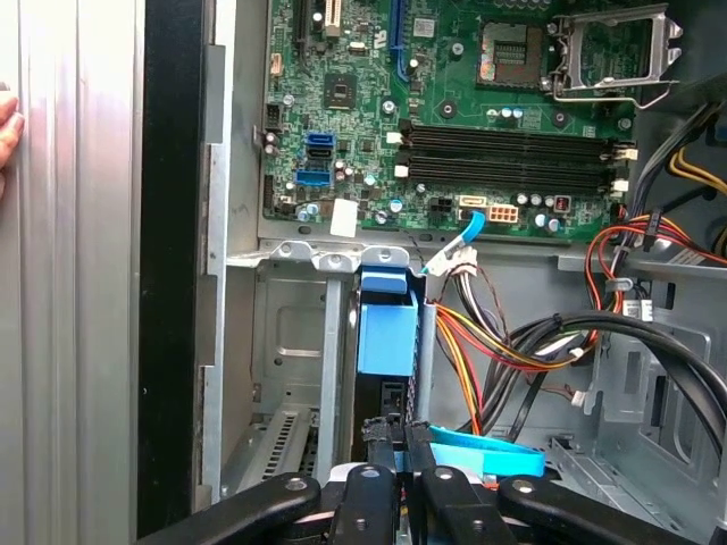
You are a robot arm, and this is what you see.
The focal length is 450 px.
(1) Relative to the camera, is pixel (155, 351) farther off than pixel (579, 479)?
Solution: no
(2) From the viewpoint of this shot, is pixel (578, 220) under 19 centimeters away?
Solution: no
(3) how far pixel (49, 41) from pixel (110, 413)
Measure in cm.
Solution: 26.7
